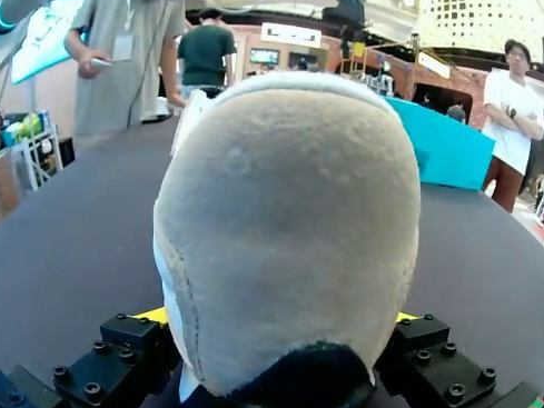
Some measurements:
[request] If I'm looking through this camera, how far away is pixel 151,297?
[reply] I'd estimate 13.3 cm.
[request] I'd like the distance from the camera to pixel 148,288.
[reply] I'd estimate 13.9 cm.
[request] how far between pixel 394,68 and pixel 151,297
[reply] 713.5 cm
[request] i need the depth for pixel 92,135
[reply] Estimated at 64.7 cm.
